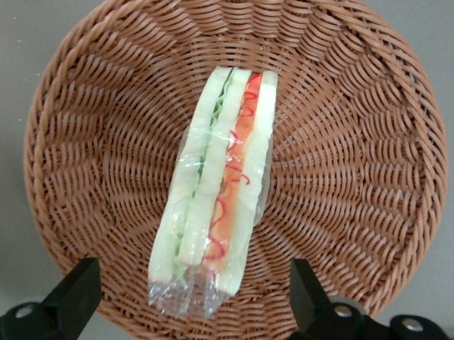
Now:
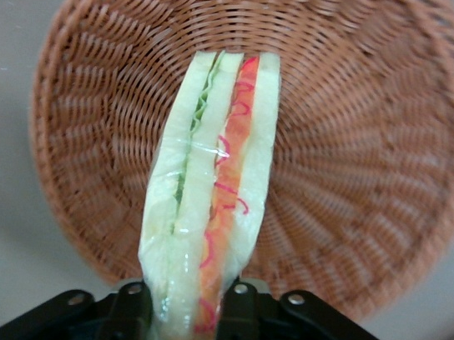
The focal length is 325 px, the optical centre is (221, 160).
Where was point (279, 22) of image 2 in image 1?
[272, 62]
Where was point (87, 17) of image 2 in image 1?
[96, 41]
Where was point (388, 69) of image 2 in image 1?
[364, 112]
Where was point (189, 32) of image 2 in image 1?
[190, 63]
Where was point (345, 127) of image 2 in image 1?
[326, 161]
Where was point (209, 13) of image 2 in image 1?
[210, 48]
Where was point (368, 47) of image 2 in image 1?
[349, 91]
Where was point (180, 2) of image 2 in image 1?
[184, 35]
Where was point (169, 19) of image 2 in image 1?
[172, 49]
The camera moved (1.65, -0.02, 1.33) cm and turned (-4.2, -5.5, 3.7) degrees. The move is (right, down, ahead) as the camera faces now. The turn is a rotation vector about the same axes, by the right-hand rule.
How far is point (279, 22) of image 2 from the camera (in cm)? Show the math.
Same point in image 1: (272, 62)
Lens distortion: small
With the camera's turn undone = (272, 62) rotated by (4.2, 5.5, -3.7) degrees = (299, 29)
Shift in x = 299 - 279 = 20 px
Pixels from centre = 299 - 221 = 78 px
Depth = (focal length * move right - pixels from centre * move ahead) / shift = (325 * 1.65 - 78 * 1.33) / 20 = (536.25 - 103.74) / 20 = 432.51 / 20 = 21.6 cm
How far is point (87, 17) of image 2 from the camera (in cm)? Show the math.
Same point in image 1: (96, 41)
Lens distortion: small
With the camera's turn undone = (96, 41) rotated by (4.2, 5.5, -3.7) degrees = (120, 25)
Shift in x = 120 - 87 = 33 px
Pixels from centre = 120 - 221 = -101 px
Depth = (focal length * move right - pixels from centre * move ahead) / shift = (325 * 1.65 - (-101) * 1.33) / 33 = (536.25 - (-134.33)) / 33 = 670.58 / 33 = 20.3 cm
